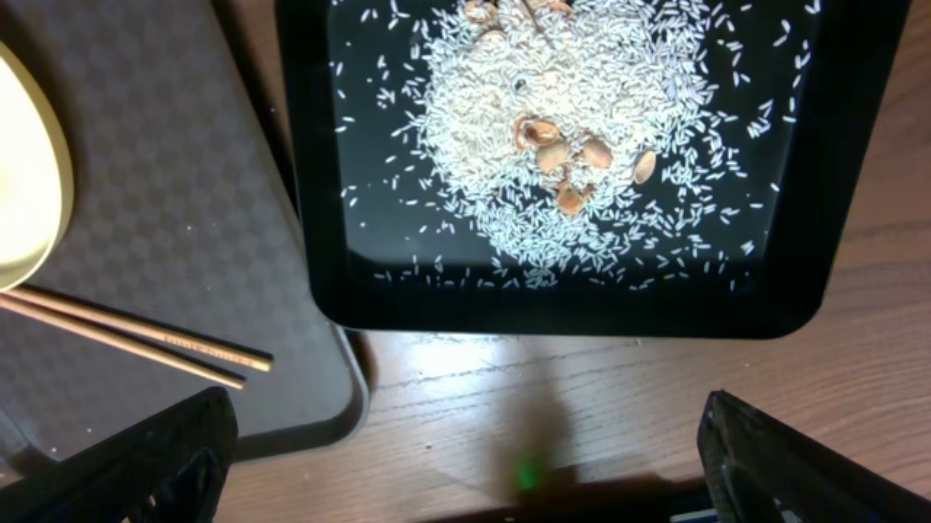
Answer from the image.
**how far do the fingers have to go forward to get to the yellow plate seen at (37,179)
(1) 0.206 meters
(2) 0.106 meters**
(1)

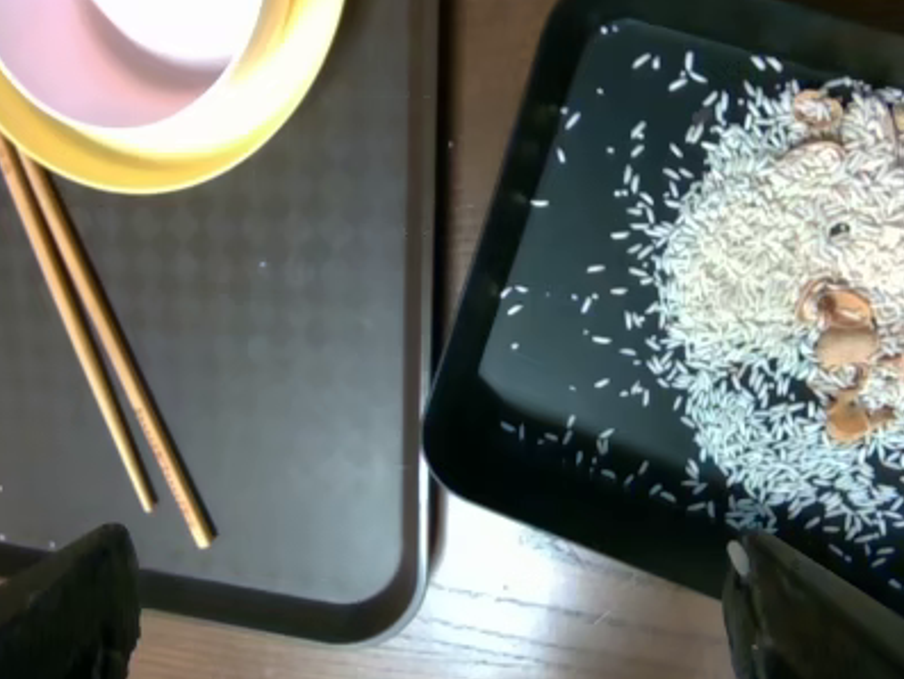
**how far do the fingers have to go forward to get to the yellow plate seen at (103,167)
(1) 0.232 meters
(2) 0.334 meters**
(1)

